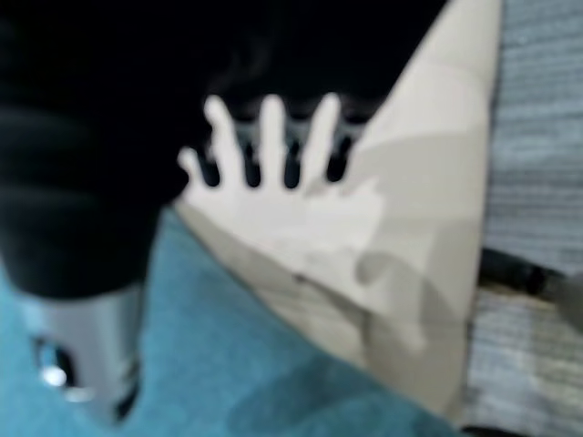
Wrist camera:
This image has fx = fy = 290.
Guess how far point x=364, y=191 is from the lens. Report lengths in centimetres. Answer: 25.1
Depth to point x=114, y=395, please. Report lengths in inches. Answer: 2.8
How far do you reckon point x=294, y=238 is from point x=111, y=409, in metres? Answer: 0.207
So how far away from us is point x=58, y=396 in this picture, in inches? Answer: 5.1
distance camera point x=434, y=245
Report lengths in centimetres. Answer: 22.6
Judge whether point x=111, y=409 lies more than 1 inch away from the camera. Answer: Yes
